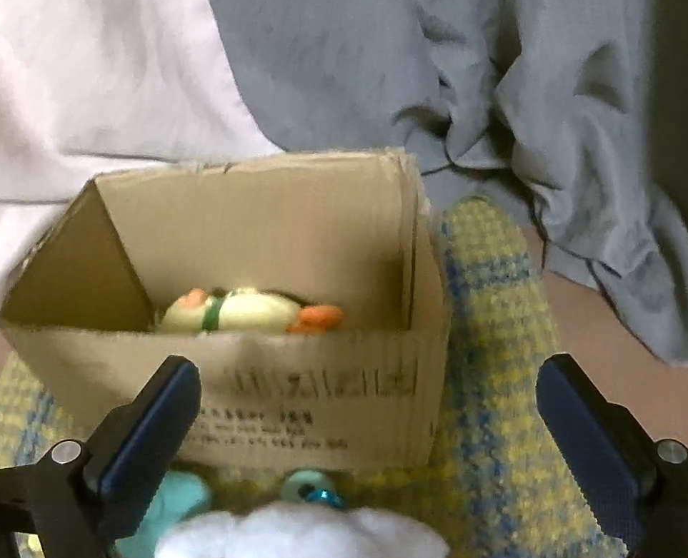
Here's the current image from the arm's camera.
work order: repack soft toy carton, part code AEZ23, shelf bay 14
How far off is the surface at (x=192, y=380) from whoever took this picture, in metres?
0.107

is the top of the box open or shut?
open

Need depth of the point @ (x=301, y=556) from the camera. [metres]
0.188

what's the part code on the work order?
AEZ23

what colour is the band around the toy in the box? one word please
green

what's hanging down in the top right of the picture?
a draped piece of cloth

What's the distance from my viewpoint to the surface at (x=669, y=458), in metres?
0.062

